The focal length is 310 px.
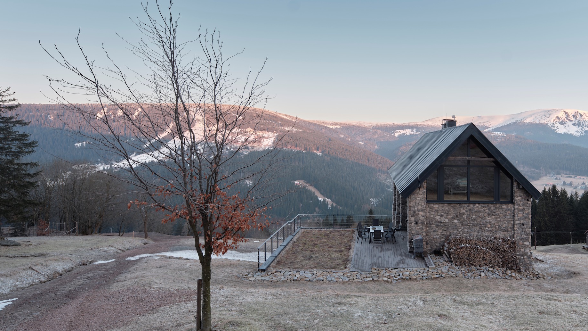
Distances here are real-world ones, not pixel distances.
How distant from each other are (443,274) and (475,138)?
6.16 meters

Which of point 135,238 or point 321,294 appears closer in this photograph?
point 321,294

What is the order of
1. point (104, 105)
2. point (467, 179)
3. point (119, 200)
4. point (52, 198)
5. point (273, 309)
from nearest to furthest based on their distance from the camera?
point (104, 105)
point (273, 309)
point (467, 179)
point (119, 200)
point (52, 198)

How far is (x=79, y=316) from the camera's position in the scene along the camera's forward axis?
27.3 ft

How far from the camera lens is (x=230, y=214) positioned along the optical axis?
541 cm

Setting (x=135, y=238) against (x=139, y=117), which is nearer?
(x=139, y=117)

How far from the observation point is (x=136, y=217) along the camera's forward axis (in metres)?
46.6

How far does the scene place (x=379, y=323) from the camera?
6.89 meters

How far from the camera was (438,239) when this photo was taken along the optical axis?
13.8 meters

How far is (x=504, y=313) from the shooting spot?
7.47 meters

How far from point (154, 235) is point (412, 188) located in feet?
149

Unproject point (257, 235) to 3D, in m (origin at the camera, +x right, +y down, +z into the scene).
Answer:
(-7.80, 15.02, 66.02)

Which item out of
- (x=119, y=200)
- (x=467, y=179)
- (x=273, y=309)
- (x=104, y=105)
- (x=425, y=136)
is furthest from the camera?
(x=119, y=200)

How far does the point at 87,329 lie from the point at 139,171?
14.9 ft

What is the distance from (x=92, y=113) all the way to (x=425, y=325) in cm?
757

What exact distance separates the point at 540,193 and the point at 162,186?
1498cm

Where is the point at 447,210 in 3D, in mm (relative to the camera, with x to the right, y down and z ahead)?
(6903, 2031, 13781)

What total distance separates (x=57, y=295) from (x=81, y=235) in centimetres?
2633

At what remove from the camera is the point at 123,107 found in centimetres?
550

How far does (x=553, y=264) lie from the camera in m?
14.9

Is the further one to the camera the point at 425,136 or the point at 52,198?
the point at 52,198

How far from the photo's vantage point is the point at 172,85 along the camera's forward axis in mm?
5642

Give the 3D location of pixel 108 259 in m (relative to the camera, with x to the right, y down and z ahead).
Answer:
(-11.79, 5.94, 19.53)
